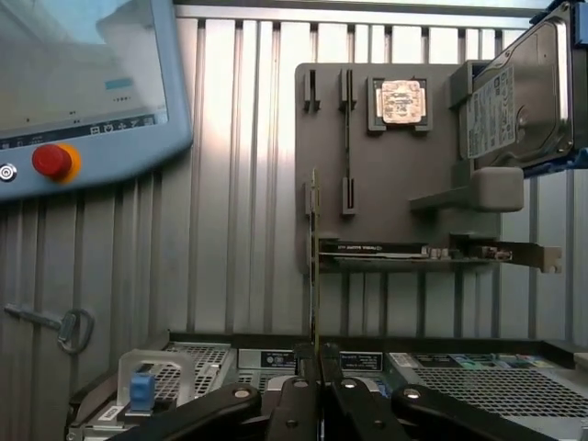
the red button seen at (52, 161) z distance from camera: 0.316 m.
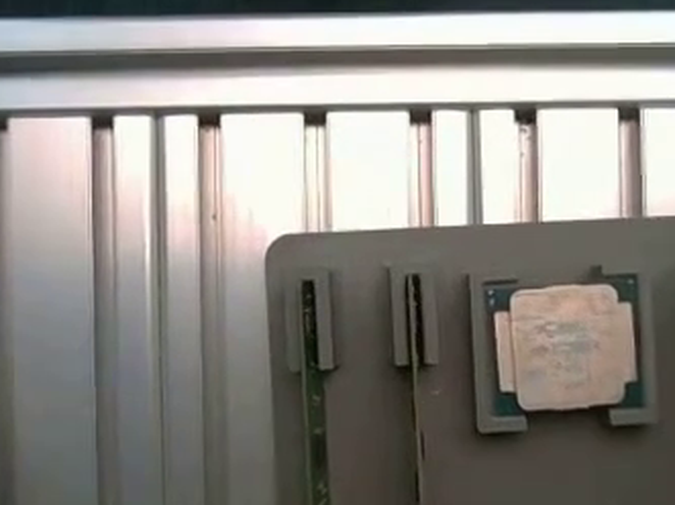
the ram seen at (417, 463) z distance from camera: 0.278 m.
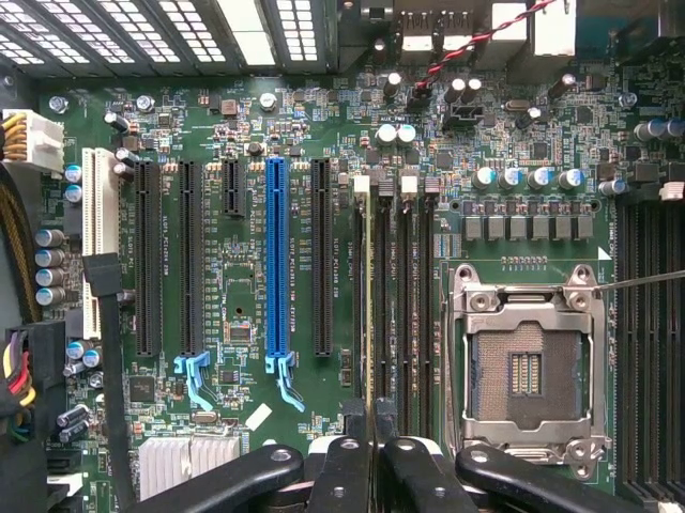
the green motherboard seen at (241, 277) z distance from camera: 0.200 m.
